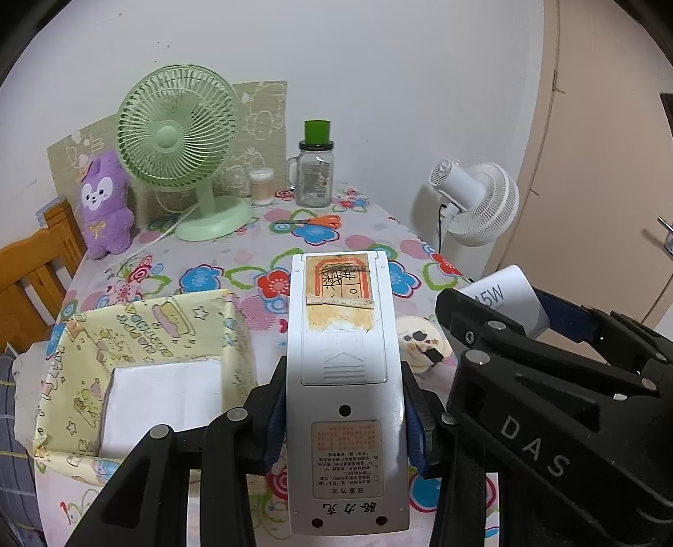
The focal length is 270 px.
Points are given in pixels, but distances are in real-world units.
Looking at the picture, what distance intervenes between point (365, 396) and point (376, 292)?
4.3cm

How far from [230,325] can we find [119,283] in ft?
1.13

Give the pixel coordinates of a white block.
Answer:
(160, 397)

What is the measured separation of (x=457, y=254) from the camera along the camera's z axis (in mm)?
1200

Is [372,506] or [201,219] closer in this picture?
[372,506]

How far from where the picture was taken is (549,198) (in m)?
0.87

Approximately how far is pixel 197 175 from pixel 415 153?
25.56 inches

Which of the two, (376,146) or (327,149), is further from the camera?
(376,146)

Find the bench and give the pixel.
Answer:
[22,296]

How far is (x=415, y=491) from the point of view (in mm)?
168

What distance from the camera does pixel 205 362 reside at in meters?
0.25

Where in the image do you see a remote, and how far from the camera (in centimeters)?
[344,383], 9.1 centimeters

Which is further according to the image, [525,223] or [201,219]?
[525,223]

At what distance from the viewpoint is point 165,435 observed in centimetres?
5.8

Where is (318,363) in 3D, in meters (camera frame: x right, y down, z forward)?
(-0.007, 0.033, 0.096)

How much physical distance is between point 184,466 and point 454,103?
0.98 m

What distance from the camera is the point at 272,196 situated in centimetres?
58.7

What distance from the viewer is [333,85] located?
54.6cm

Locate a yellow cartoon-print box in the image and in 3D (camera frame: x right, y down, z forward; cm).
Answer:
[134, 340], at (-20.4, 6.2, 20.8)

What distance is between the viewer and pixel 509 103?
0.75 m

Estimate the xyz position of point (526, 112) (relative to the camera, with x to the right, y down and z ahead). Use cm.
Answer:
(81.4, -73.1, 79.9)
